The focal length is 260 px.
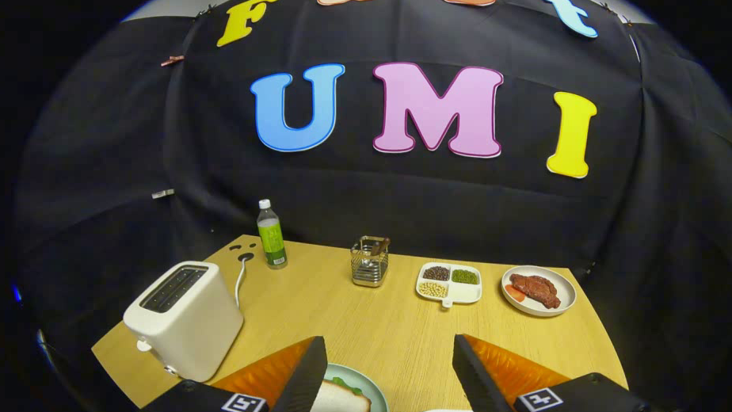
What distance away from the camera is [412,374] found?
328 millimetres

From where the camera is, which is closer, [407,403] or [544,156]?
[407,403]

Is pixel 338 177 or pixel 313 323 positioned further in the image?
pixel 338 177

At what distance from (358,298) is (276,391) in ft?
1.617

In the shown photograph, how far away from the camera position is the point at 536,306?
0.432 metres

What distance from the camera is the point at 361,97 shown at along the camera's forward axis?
26.37 inches

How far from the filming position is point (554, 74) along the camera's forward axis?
1.603ft

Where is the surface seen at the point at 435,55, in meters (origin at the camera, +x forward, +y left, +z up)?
(0.574, -0.168, 0.475)

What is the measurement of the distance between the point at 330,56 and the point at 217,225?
33.68 inches

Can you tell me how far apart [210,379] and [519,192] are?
2.860ft

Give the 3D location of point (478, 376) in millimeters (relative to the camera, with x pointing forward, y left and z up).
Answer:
(81, -48, -83)

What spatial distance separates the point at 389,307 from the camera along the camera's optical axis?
0.507 m

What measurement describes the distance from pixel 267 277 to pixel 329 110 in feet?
1.826

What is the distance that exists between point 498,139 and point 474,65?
0.249 meters

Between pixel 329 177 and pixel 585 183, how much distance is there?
77.4 centimetres

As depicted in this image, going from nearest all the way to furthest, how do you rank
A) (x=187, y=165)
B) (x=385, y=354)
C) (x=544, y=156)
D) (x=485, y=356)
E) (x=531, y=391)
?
1. (x=531, y=391)
2. (x=485, y=356)
3. (x=385, y=354)
4. (x=544, y=156)
5. (x=187, y=165)

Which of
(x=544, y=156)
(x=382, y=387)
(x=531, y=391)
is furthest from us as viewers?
(x=544, y=156)

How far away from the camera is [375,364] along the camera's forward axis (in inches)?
13.95

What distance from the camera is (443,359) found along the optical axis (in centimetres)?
35.2

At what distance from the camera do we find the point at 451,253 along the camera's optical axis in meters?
0.748

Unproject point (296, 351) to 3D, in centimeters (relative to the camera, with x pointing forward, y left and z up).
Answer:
(11.5, 4.0, -8.7)

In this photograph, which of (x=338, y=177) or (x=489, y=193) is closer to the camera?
(x=489, y=193)

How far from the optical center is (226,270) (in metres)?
0.660
